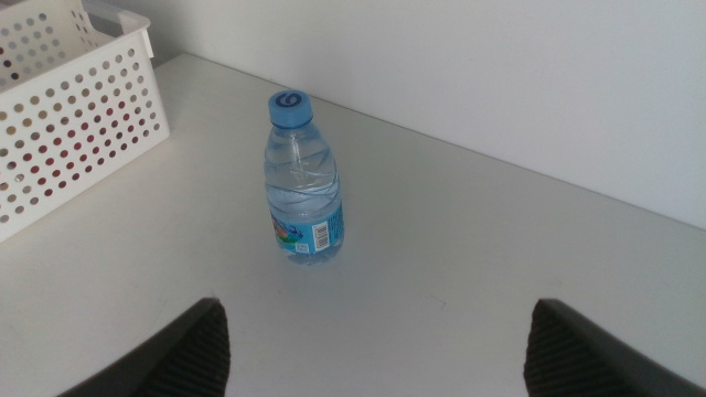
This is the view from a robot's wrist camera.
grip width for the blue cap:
3.1 centimetres
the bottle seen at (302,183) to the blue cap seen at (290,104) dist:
6.5 centimetres
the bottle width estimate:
5.8 centimetres
